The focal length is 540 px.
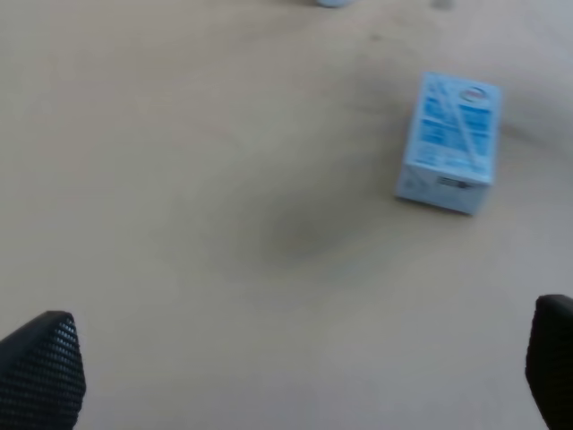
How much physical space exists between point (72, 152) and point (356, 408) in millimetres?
308

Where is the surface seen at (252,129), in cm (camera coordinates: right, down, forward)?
(-3.3, -7.7, 48.2)

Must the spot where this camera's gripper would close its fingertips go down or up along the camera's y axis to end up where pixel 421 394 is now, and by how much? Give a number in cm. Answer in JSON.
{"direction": "down", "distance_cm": 8.6}

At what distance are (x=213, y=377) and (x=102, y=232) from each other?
0.478ft

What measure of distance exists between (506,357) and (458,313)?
1.61 inches

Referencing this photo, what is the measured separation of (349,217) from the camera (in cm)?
43.1

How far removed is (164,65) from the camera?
0.526 meters

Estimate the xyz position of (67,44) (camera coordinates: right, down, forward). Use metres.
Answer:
(-0.217, -0.169, 0.542)

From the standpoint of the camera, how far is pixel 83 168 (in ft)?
1.492

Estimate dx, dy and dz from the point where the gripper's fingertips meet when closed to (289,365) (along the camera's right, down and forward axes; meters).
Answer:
(-0.003, 0.071, 0.244)

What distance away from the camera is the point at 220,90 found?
50.9cm

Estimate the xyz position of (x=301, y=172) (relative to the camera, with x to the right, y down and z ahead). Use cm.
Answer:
(1.0, -3.7, 45.5)

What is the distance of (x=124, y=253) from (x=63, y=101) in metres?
0.177

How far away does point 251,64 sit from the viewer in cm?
52.8

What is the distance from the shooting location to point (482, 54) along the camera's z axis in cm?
53.7

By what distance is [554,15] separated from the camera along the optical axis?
22.47 inches

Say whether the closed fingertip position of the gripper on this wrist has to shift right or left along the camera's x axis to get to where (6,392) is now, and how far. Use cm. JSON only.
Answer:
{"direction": "left", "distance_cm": 5.0}

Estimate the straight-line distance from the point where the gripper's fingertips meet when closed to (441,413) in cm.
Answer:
26.2

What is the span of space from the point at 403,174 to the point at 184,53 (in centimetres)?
25.9

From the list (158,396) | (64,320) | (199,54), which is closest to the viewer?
(64,320)

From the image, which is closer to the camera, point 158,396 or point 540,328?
point 540,328

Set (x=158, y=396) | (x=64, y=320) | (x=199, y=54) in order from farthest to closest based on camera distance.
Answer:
1. (x=199, y=54)
2. (x=158, y=396)
3. (x=64, y=320)

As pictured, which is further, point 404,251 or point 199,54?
point 199,54

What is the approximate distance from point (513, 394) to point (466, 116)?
0.205 meters

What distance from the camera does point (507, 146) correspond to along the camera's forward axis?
1.545 feet

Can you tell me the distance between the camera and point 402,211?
0.433 metres

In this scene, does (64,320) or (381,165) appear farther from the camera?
(381,165)
